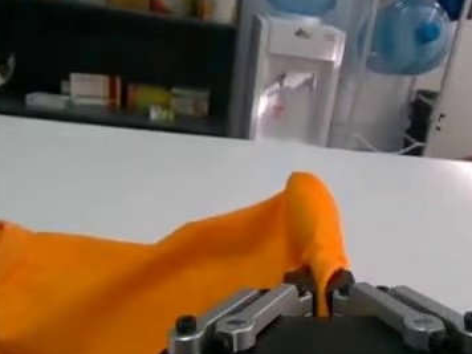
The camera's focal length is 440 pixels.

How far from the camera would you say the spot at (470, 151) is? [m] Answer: 2.00 meters
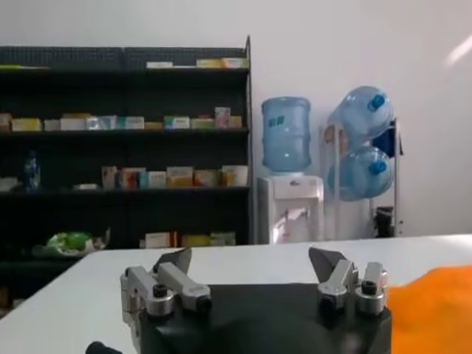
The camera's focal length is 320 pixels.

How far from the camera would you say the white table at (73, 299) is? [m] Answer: 0.43 meters
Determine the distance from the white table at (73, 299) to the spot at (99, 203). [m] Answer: 1.54 meters
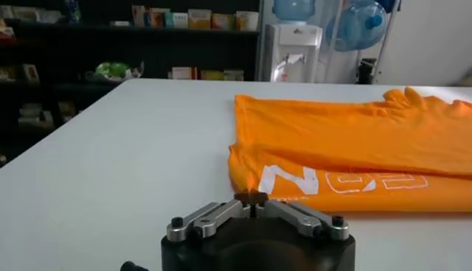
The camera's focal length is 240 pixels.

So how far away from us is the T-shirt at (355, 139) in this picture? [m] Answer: 0.37 meters
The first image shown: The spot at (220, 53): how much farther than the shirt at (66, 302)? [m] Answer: 1.50 meters
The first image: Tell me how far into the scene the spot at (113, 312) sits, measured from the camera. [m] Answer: 0.27 meters
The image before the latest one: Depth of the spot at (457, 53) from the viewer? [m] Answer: 2.01 meters
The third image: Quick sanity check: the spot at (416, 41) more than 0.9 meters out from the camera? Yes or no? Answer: yes
